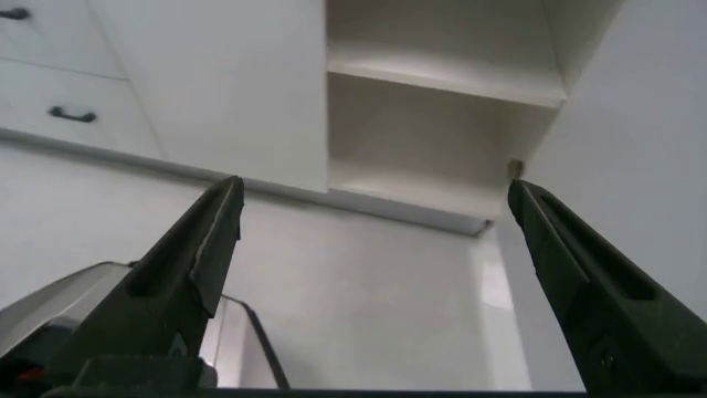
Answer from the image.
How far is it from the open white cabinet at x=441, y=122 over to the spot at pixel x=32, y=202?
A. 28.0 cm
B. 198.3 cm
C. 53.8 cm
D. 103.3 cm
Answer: D
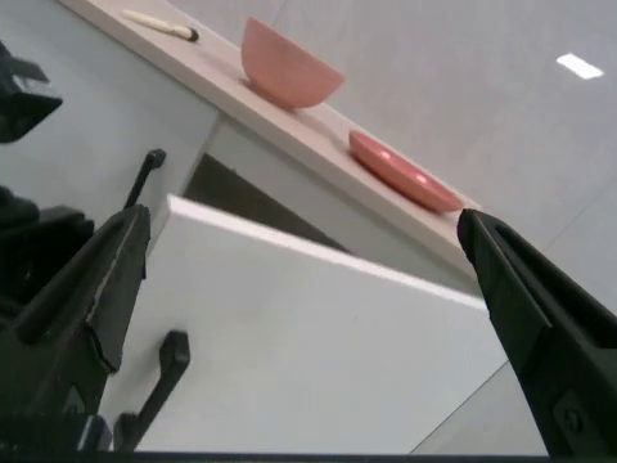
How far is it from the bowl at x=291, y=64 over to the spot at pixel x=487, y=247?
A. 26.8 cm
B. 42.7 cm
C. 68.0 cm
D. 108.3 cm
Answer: B
